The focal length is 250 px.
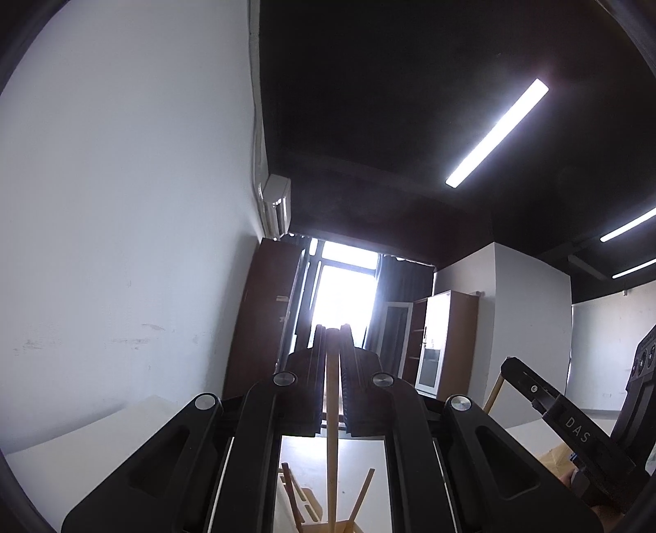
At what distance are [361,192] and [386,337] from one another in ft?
5.90

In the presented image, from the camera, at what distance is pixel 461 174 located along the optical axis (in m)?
1.57

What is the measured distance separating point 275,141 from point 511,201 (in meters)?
2.38

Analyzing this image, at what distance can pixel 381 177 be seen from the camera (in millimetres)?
2405

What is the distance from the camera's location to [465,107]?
51.94 inches

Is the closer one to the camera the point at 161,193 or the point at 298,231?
the point at 161,193

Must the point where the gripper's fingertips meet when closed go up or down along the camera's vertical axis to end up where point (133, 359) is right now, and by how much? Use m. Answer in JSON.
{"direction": "down", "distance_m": 0.291}

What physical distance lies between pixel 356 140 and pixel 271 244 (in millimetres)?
1250

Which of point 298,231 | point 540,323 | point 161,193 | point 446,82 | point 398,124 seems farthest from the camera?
point 298,231

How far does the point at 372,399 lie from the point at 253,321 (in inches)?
88.43

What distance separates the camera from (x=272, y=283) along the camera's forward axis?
7.451 ft

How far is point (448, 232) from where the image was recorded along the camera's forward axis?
290.6 cm

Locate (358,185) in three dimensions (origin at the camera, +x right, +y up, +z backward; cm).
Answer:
(28.4, 91.0, -259.3)

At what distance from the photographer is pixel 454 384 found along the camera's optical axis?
2075 millimetres

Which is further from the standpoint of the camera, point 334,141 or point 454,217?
point 454,217

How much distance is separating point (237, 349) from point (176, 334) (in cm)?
112.7

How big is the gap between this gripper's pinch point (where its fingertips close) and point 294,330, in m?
3.11

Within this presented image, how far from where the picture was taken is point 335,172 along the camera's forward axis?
2482 mm

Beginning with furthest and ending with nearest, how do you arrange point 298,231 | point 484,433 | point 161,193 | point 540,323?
point 298,231 > point 540,323 > point 161,193 > point 484,433

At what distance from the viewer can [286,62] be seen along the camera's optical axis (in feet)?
4.26

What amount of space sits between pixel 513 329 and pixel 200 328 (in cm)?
269.4

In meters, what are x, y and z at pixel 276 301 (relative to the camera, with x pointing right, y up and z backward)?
(-0.505, -0.285, -2.230)

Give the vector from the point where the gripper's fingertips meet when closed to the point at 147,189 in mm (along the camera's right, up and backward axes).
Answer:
(-597, 297, -494)

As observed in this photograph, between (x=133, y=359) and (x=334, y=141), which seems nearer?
(x=133, y=359)

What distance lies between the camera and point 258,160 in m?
1.60

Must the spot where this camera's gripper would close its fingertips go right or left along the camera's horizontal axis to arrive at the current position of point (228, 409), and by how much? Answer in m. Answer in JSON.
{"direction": "left", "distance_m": 0.035}

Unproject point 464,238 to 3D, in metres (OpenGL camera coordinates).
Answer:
(1.688, 0.408, -2.890)
